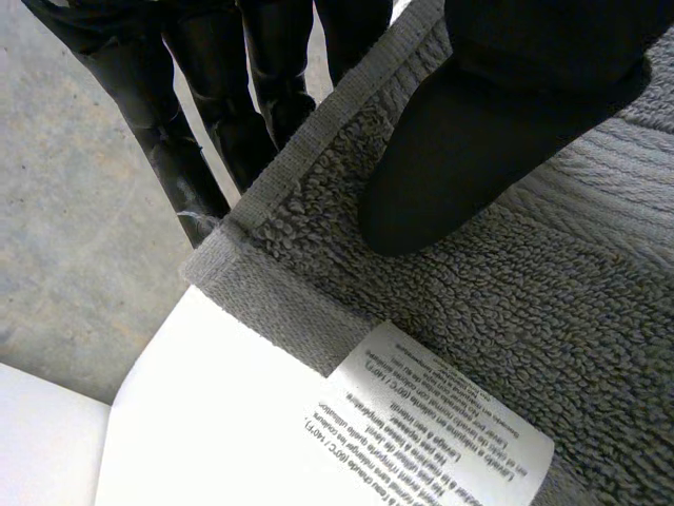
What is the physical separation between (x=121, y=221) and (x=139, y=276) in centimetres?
7.0

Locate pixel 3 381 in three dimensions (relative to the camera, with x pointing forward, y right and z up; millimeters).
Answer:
(433, -353, -132)

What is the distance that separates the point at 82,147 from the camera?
45.7 centimetres

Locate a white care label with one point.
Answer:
[432,423]

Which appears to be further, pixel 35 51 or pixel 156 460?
pixel 35 51

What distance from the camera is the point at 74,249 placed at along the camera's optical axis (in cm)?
47.5

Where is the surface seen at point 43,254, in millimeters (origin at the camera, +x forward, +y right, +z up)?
(463, -333, 2)

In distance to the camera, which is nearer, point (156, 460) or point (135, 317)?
point (156, 460)

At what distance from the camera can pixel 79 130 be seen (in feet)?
1.484

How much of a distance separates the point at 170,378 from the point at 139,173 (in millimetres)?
245

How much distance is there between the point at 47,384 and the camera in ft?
1.541

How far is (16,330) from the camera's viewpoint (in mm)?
468

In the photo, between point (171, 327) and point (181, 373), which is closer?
point (181, 373)

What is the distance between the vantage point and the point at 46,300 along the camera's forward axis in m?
0.474

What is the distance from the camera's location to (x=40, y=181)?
448 millimetres

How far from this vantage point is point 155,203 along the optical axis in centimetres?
49.9

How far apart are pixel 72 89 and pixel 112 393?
361mm
